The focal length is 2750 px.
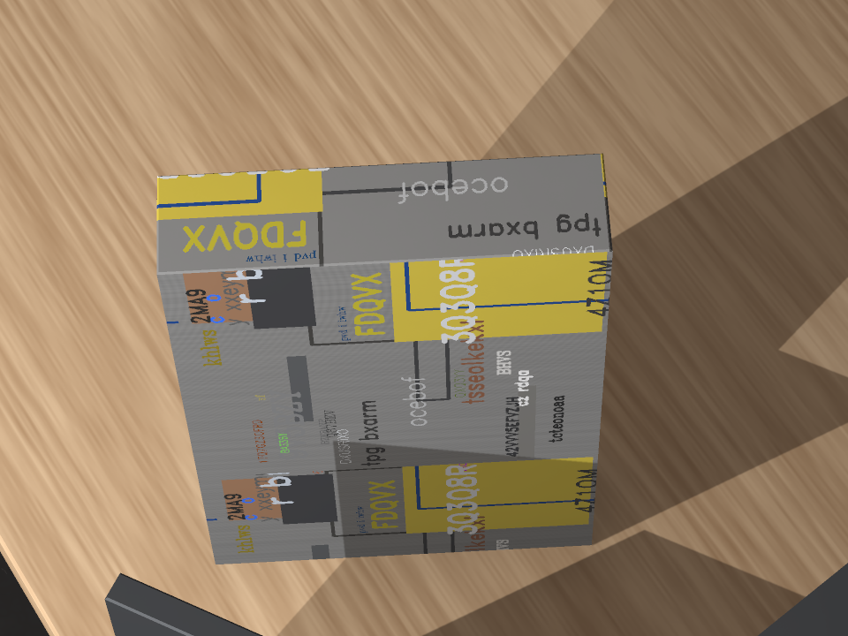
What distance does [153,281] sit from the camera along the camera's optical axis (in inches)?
60.01

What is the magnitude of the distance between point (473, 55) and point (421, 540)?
321 mm

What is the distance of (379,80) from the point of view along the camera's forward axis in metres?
1.590

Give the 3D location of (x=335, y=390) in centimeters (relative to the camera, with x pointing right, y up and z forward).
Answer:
(-4.1, -3.4, 128.0)

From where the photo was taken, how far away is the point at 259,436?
1315 millimetres

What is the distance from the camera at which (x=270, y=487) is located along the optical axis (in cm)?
136.2

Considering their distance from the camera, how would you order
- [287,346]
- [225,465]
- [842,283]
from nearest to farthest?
[287,346] < [225,465] < [842,283]

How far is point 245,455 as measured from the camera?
4.367 feet

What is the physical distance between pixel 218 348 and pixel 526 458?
186mm

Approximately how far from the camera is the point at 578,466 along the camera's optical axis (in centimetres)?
135.8

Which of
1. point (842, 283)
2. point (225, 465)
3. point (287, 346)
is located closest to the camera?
point (287, 346)

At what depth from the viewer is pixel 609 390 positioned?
1483 millimetres

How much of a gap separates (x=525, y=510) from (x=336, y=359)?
7.32 inches

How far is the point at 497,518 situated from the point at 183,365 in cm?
22.6

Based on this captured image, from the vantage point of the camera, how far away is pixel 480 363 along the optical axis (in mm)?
1264

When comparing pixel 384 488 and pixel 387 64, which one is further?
pixel 387 64

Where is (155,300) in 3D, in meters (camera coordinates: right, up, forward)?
(-0.148, 0.009, 1.518)

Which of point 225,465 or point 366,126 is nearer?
point 225,465

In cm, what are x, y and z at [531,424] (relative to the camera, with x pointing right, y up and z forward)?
(5.1, -5.1, 131.8)

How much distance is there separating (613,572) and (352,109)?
1.067 feet

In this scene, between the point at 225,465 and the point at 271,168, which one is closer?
the point at 225,465

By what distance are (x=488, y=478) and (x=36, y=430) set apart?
10.50 inches

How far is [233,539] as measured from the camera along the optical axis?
1.410 metres
